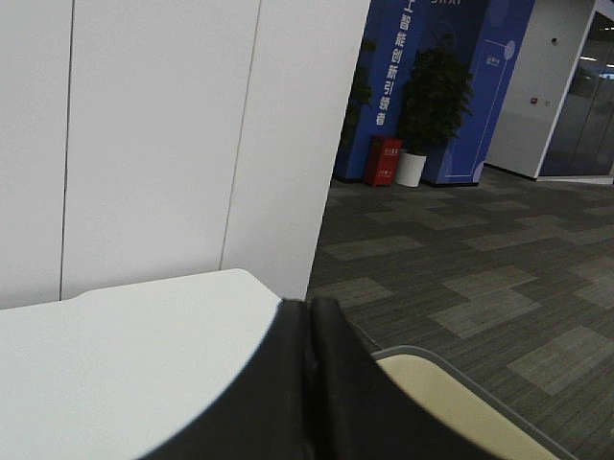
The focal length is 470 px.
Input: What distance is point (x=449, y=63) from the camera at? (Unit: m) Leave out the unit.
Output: 5.38
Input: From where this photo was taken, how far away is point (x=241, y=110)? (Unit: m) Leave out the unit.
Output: 1.20
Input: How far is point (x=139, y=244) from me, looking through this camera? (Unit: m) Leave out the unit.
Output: 1.14
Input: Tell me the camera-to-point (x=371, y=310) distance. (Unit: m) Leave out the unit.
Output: 2.76
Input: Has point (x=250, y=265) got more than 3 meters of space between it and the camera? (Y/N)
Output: N.
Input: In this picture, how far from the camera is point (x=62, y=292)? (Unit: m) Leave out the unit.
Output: 1.05
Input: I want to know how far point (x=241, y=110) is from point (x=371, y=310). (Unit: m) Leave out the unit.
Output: 1.86
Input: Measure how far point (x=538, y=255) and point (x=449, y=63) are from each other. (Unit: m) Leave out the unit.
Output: 2.39
